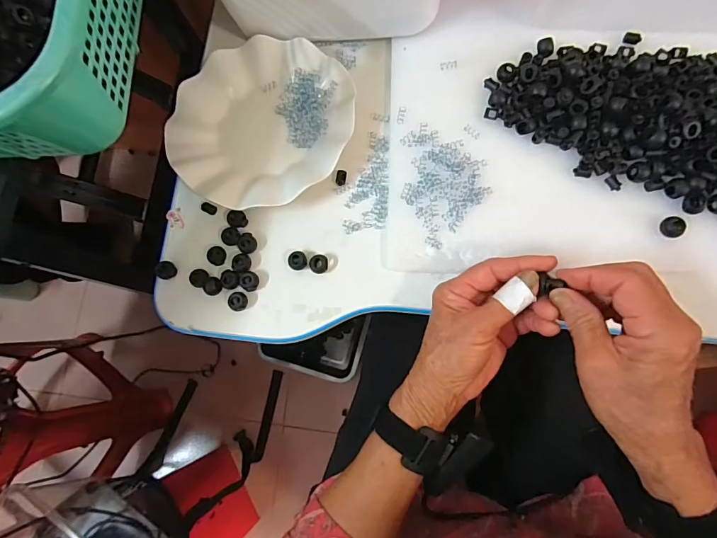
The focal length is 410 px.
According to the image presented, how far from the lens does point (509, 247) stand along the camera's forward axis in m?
0.366

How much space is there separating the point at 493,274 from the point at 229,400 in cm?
89.8

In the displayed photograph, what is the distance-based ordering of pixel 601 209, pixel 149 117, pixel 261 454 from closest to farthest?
pixel 601 209 → pixel 149 117 → pixel 261 454

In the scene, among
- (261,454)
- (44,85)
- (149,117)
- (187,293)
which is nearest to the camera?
(44,85)

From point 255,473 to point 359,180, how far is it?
847mm

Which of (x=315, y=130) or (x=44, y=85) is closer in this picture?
(x=44, y=85)

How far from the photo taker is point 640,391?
0.247 meters

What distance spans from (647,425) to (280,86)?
1.397 ft

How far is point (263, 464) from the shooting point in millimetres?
984

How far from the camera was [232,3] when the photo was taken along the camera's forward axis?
0.390 metres

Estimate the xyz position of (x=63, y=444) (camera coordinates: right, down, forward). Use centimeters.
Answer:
(-57.5, 34.3, 79.7)

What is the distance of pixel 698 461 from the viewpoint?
0.832 feet

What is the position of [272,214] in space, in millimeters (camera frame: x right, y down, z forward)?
(-85, -53, 403)

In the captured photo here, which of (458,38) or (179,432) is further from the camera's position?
(179,432)

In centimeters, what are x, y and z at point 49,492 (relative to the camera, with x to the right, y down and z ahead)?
(-50.0, 36.2, 66.2)

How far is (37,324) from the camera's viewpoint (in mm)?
1176

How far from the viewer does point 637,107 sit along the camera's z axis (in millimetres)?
352

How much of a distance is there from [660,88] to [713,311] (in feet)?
0.657

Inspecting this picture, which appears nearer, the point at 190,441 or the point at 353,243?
the point at 353,243

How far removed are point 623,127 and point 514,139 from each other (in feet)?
0.290

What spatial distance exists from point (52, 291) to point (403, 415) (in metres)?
1.252

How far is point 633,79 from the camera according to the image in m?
0.361

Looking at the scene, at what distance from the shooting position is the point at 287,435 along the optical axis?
3.281 feet
